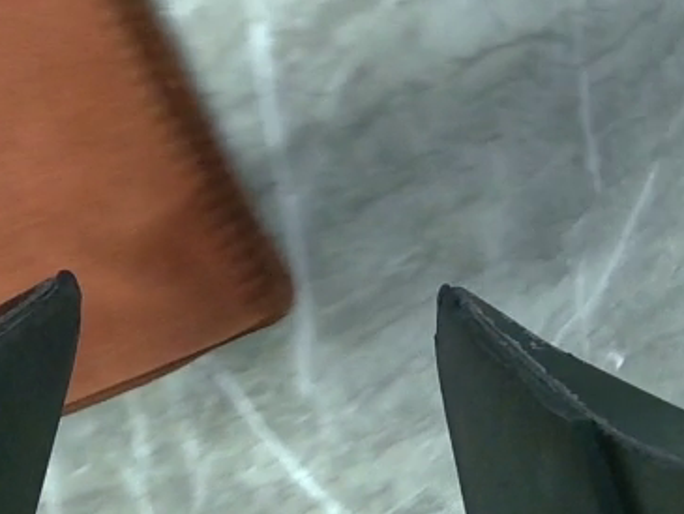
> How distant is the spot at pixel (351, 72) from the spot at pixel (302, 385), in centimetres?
Approximately 8.6 centimeters
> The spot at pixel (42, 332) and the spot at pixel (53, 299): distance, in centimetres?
Approximately 0.8 centimeters
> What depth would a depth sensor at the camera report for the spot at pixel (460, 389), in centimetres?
Approximately 13.3 centimeters
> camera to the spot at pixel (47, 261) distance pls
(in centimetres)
Approximately 18.5 centimeters
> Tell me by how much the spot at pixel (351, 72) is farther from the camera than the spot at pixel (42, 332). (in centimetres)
Approximately 5.0 centimeters
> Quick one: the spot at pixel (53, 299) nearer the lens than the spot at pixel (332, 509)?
Yes
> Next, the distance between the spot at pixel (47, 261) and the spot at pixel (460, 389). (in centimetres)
Approximately 11.2 centimeters
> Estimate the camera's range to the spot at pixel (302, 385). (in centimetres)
Approximately 20.6 centimeters
